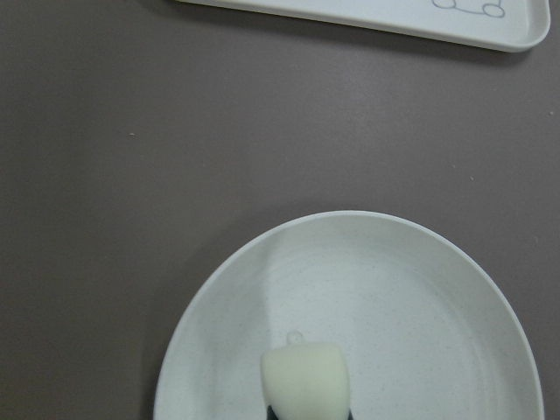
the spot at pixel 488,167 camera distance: 28.0 centimeters.
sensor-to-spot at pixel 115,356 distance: 22.0 centimeters.
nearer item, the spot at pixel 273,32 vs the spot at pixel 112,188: The spot at pixel 112,188.
